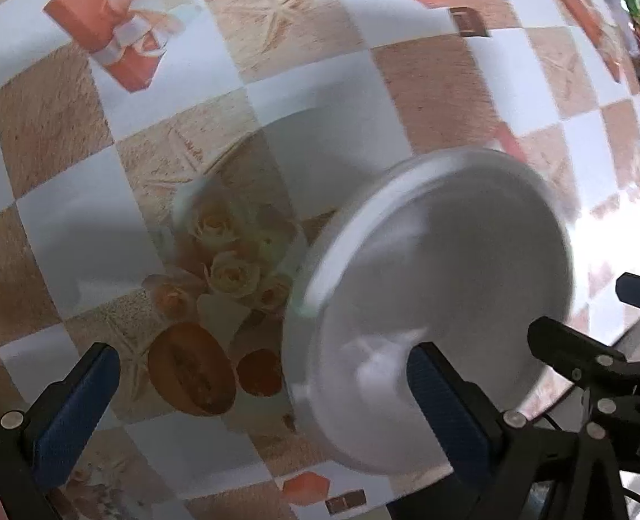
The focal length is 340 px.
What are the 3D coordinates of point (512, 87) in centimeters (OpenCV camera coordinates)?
(12.6, -10.3, 17.2)

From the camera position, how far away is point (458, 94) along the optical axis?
0.543 ft

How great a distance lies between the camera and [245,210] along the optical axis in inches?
6.09

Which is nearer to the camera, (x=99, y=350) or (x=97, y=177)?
(x=99, y=350)

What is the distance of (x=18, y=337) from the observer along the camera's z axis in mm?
139

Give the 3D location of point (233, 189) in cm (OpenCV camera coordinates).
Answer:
(-3.9, -3.2, 15.2)

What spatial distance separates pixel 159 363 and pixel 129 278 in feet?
0.156

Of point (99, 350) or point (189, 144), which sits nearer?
point (99, 350)

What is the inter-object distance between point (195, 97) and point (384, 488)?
0.886 ft

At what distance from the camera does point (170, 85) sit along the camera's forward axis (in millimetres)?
137

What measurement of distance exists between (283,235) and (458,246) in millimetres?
91

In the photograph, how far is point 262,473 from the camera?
18.3 cm

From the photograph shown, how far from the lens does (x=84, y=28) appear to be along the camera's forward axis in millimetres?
119

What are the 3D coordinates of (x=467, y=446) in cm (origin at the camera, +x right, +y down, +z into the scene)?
(3.9, 4.7, 7.2)

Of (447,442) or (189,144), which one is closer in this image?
(447,442)

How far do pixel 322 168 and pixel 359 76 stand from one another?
0.052 metres

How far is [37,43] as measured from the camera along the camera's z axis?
4.41 inches

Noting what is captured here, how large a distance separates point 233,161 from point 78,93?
0.301 ft

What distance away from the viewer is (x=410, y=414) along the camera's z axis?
0.164 m

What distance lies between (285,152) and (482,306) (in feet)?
0.435

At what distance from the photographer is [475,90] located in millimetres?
167
